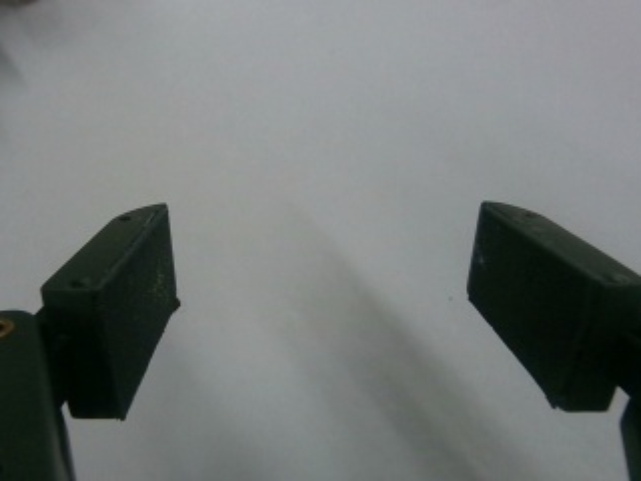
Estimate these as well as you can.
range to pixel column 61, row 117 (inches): 8.4
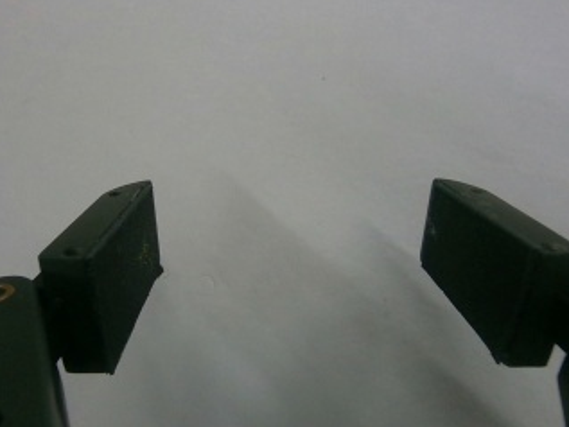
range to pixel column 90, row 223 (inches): 3.1
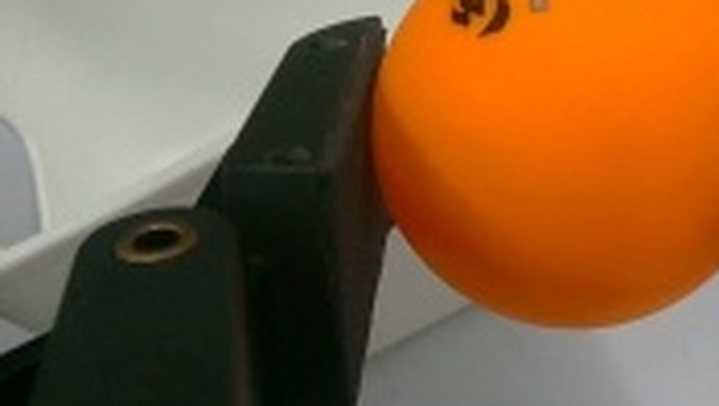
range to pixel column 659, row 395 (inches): 7.4
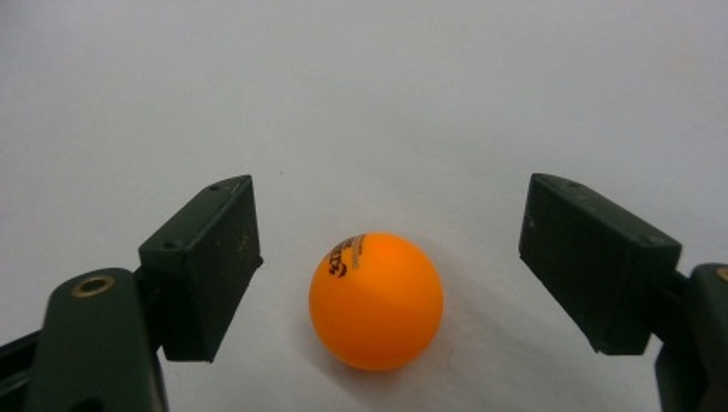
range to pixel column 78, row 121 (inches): 8.0
